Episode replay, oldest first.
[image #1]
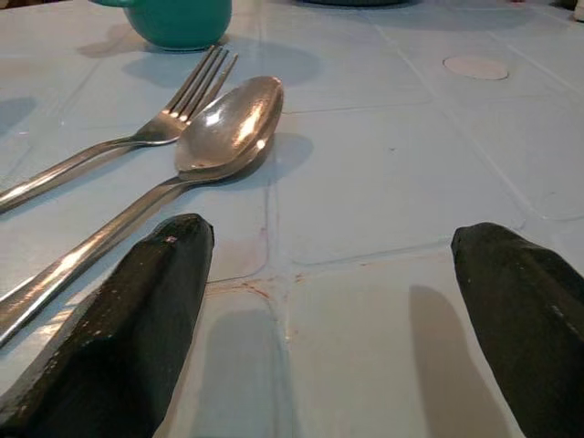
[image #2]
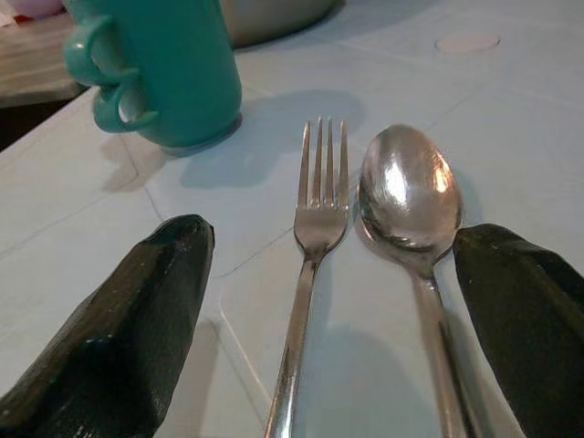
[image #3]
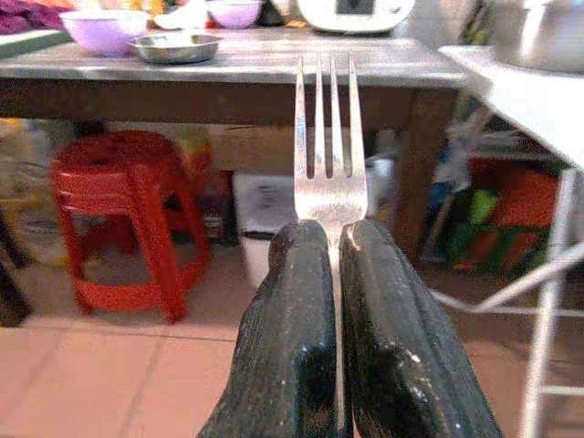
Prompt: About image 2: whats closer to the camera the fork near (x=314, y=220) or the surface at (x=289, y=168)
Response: The nearer one is the fork near (x=314, y=220).

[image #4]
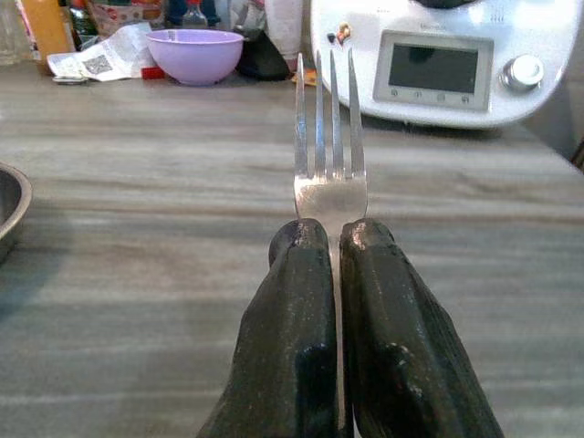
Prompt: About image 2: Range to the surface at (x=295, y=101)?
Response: It's 0.269 m away.

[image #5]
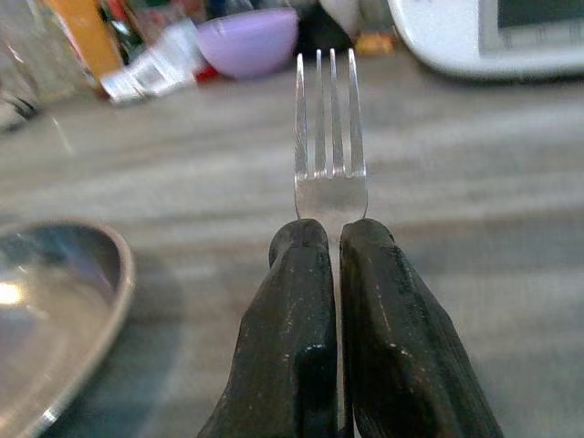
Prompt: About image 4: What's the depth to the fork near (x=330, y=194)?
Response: I'd estimate 0.119 m.

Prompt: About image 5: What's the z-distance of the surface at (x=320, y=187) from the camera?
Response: Depth: 0.123 m.

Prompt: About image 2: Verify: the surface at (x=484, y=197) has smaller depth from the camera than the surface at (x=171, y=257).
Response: no

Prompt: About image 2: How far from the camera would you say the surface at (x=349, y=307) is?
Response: It's 0.132 m away.

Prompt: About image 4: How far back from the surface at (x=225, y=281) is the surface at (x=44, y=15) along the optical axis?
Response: 0.329 m farther.

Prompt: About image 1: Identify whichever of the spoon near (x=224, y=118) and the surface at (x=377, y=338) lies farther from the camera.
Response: The spoon near (x=224, y=118), by depth.

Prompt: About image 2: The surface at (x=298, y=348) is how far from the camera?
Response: The surface at (x=298, y=348) sits about 0.123 m away.

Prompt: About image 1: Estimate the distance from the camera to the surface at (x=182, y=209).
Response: Its depth is about 0.145 m.

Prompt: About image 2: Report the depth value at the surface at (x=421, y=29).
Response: It's roughly 0.344 m from the lens.

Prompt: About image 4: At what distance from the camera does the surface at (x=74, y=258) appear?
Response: Roughly 0.210 m from the viewpoint.

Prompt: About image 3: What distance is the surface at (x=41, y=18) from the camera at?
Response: The depth is 0.814 m.

